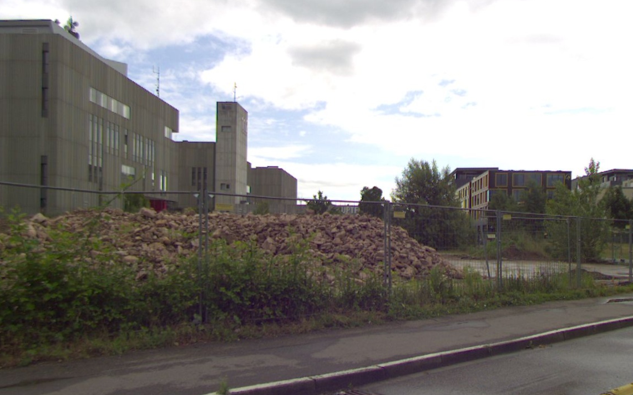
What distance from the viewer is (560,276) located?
530 inches

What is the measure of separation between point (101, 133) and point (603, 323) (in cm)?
7620

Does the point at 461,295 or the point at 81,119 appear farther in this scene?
the point at 81,119

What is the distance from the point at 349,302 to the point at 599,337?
4.17 metres

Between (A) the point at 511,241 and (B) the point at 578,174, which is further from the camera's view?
(A) the point at 511,241

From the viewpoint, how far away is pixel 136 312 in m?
7.54

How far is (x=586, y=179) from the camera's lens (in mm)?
33813

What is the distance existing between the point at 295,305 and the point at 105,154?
74847 millimetres

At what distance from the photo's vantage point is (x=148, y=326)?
754 centimetres

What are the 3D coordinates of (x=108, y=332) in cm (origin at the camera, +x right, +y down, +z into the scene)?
(-267, 169, 722)

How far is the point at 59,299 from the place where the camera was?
7.03 meters

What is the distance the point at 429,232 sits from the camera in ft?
164

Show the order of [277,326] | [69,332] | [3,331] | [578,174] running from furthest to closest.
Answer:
[578,174] → [277,326] → [69,332] → [3,331]

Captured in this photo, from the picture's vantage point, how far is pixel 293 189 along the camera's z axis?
8.81 metres

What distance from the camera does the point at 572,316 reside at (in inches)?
392

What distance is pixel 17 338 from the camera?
6.58 meters

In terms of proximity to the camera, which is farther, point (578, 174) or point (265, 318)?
point (578, 174)

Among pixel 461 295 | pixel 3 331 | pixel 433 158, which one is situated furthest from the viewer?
pixel 433 158

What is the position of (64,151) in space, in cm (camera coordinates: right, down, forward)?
(-2967, -508, 6802)

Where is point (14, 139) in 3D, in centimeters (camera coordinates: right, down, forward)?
(-3466, -627, 6689)

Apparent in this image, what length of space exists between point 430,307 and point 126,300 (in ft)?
17.5

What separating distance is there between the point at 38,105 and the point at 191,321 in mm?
67421

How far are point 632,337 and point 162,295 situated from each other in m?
7.44
